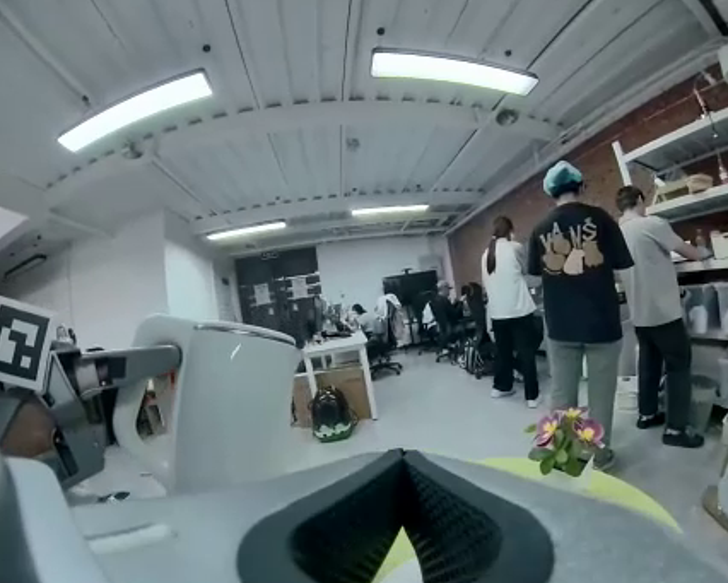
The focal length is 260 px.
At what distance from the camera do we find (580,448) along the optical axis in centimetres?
22.1

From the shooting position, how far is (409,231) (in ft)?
15.600

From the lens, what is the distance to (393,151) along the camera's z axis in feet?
9.723

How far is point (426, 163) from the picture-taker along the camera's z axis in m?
3.258

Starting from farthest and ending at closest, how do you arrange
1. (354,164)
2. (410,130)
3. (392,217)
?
(392,217) > (354,164) > (410,130)

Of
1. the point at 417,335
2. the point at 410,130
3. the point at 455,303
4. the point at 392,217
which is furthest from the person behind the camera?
the point at 417,335

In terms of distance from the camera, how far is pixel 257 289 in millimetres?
4840

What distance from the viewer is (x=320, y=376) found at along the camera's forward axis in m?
2.199

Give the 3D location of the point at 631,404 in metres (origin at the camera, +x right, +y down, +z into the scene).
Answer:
(1.858, 0.740, 1.118)

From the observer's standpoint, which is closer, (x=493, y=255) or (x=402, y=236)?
(x=493, y=255)

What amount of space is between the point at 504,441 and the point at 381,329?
2527 millimetres

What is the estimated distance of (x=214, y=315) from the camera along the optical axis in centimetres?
406.4

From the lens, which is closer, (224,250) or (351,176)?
(351,176)

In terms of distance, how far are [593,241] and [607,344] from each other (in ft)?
1.478

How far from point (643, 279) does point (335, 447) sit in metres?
2.305

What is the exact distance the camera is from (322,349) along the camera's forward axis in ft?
6.966

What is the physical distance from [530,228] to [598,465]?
10.081 feet

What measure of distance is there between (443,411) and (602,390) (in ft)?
4.681

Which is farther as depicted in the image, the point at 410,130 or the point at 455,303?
the point at 455,303

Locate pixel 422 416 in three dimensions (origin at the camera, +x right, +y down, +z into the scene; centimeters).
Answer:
(49.0, 107.1, 201.0)

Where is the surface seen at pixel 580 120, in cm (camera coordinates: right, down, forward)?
(230.5, -205.0, 208.1)

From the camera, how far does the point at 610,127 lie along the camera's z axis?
1637 mm

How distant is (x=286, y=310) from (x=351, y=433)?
3.317 m
